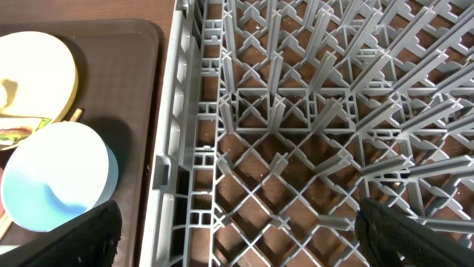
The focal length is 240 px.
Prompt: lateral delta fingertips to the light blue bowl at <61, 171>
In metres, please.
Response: Left: 0.220 m.

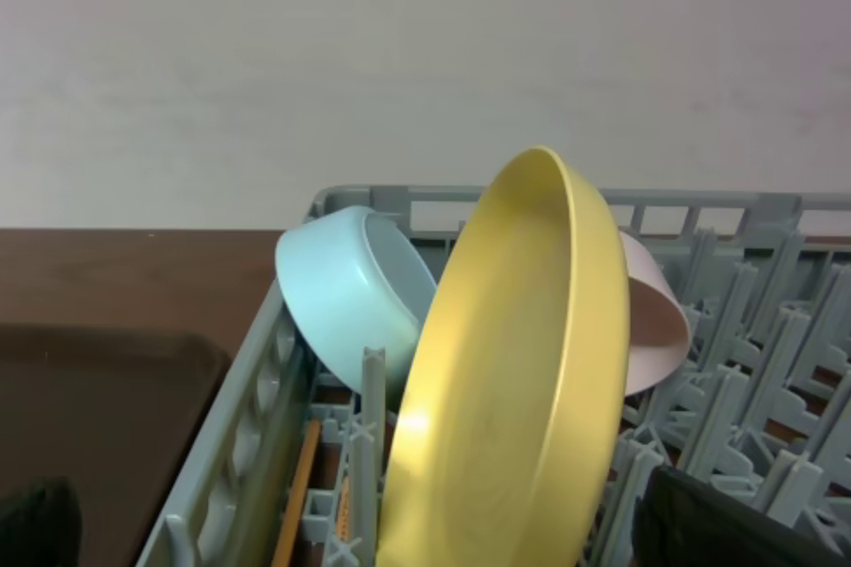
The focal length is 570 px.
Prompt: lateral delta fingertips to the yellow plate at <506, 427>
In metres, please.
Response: Right: 0.059 m.

